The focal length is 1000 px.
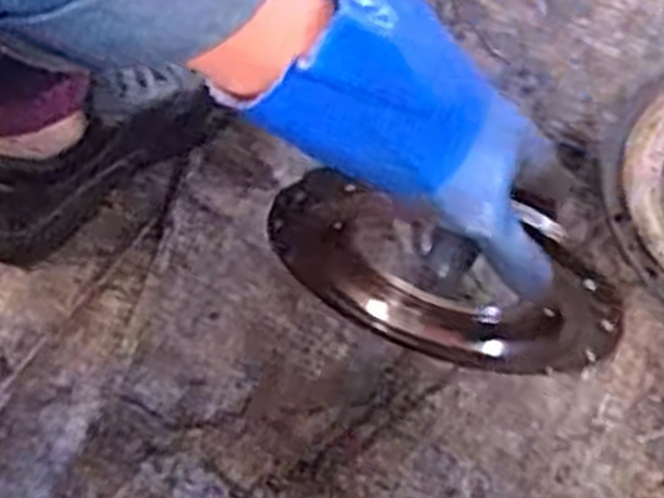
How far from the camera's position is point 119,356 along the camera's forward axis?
69.4 cm

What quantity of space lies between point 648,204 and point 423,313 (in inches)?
7.26

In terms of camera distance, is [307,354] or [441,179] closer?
[441,179]

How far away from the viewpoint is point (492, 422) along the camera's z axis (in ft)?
2.24

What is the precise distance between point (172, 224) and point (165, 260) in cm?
2.7

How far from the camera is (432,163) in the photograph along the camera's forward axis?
45.6cm

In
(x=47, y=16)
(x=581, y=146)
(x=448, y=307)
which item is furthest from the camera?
(x=581, y=146)

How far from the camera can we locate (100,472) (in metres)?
0.67

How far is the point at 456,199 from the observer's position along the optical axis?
0.47m

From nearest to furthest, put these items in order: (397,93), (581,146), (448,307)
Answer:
(397,93), (448,307), (581,146)

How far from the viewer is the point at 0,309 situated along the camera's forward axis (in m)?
0.71

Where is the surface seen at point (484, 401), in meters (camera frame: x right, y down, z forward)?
(0.104, 0.104, 0.687)

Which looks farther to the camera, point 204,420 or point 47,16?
point 204,420

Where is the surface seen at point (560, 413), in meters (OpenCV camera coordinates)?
(0.156, 0.112, 0.683)

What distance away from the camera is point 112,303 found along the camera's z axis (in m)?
0.71

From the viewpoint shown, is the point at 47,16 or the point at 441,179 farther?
the point at 441,179

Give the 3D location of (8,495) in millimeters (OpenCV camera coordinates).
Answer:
(-210, 160, 672)

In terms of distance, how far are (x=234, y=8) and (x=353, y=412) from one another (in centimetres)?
37.1

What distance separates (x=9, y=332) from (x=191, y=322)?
0.412ft

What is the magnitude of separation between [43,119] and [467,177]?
308 millimetres

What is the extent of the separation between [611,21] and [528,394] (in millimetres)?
298

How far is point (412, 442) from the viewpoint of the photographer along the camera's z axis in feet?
2.24

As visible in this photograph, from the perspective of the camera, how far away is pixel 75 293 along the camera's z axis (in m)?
0.72
